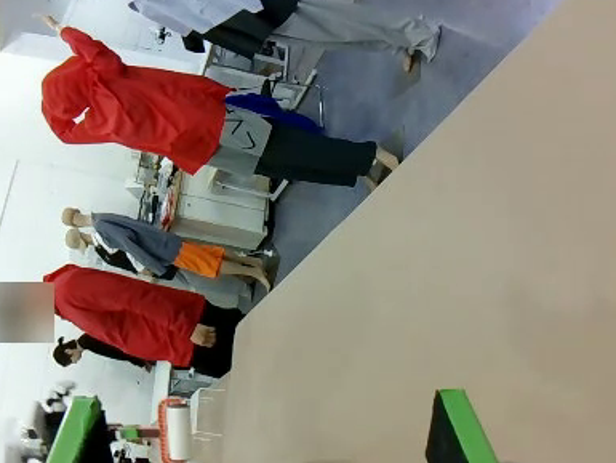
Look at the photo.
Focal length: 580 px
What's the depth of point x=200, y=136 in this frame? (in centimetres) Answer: 233.3 centimetres.
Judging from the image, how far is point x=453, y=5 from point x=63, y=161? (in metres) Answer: 3.985 metres.
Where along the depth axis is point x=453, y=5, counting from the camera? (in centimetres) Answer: 229.5 centimetres.
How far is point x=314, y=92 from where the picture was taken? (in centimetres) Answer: 409.4 centimetres.
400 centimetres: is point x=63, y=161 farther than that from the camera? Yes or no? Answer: Yes.
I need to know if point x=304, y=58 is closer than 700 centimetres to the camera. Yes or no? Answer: Yes.
